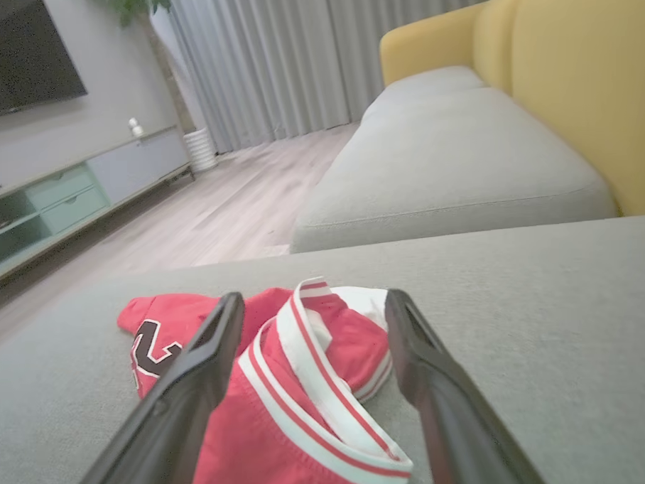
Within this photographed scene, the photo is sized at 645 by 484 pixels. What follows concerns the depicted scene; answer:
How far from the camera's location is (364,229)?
25.71 inches

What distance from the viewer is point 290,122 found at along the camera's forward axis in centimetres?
397.5

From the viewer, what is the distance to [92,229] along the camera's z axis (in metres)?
2.62

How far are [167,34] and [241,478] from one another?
439.1cm

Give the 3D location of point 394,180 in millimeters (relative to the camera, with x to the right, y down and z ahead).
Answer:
(141, -121, 710)

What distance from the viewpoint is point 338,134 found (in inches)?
132.43

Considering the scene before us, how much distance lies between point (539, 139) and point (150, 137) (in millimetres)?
2796

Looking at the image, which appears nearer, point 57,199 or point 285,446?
point 285,446

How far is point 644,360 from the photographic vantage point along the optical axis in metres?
0.22

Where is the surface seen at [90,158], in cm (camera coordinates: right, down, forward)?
(-151.0, -54.2, 225.4)

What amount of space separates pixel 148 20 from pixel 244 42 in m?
0.91

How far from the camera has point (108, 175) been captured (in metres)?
2.36

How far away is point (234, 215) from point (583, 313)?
1.89m

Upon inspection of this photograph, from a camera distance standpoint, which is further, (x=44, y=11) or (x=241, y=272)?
(x=44, y=11)

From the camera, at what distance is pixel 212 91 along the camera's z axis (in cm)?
402.1

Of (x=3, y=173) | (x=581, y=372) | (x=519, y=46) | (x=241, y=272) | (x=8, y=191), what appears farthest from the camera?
(x=3, y=173)

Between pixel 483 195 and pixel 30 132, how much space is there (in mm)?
2845

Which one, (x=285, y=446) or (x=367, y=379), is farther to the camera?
(x=367, y=379)

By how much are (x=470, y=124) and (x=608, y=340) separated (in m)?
0.80

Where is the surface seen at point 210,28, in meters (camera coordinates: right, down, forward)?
(-1.147, -2.175, 3.700)

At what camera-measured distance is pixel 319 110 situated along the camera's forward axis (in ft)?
12.62

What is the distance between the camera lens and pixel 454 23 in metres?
2.45

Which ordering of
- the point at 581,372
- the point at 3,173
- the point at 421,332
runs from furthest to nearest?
the point at 3,173, the point at 581,372, the point at 421,332
